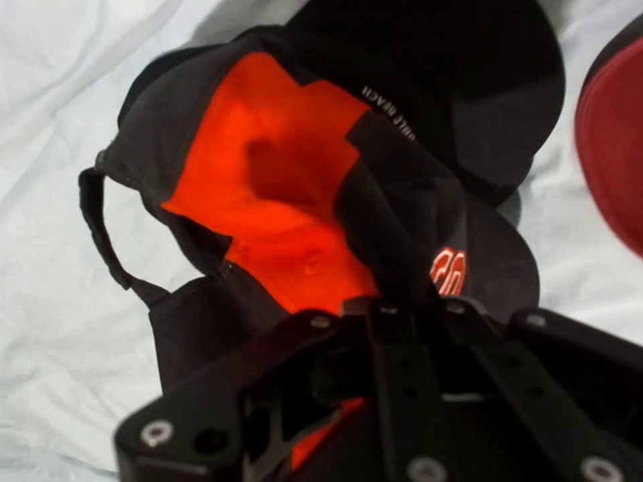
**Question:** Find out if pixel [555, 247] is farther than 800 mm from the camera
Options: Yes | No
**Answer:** No

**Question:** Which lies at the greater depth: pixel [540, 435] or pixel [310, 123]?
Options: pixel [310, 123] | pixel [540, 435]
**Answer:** pixel [310, 123]

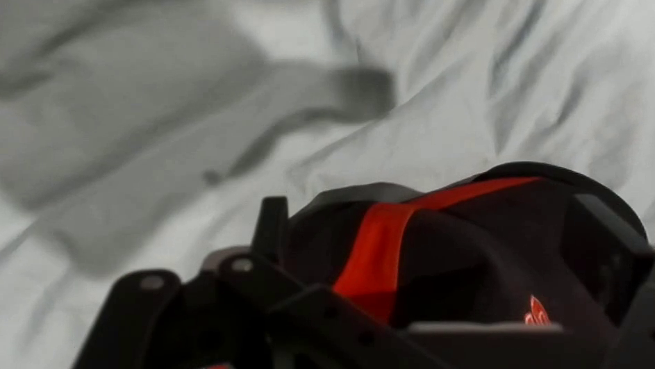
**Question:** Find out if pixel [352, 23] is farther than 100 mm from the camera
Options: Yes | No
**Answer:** Yes

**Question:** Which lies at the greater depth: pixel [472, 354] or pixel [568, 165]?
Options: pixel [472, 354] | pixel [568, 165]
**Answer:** pixel [568, 165]

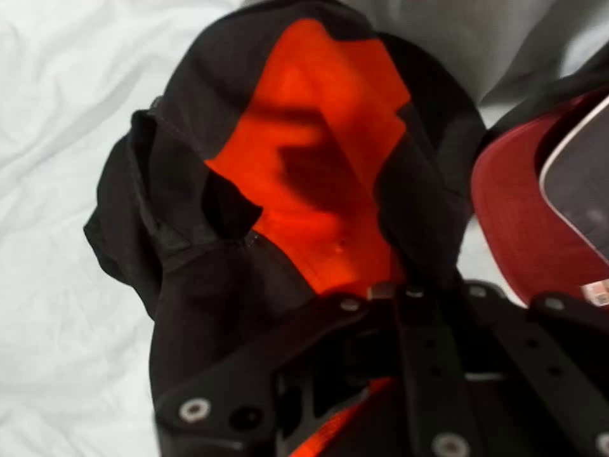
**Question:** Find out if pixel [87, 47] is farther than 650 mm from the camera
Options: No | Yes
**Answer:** No

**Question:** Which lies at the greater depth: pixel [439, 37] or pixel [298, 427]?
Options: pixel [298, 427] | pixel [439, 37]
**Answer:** pixel [439, 37]

